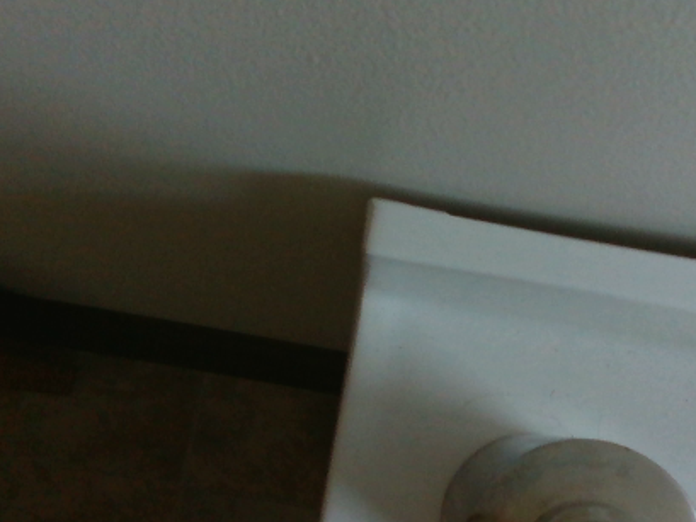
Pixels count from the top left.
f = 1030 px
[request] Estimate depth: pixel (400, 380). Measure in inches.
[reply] 16.2 inches.
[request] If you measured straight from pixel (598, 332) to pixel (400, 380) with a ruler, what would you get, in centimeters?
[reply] 8.2 centimeters.
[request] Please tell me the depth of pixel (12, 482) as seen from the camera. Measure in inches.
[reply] 49.9 inches.
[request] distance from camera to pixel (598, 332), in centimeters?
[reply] 41.2 centimeters.
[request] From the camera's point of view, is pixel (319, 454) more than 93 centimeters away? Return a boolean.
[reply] True
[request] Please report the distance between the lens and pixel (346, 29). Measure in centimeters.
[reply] 24.5 centimeters.
